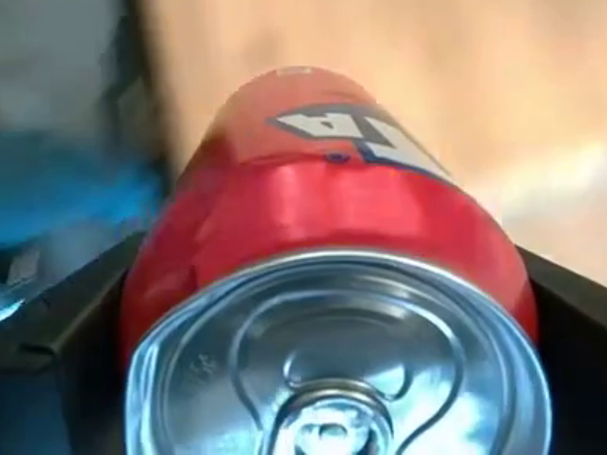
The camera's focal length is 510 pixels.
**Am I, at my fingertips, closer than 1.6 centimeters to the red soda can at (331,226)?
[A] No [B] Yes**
A

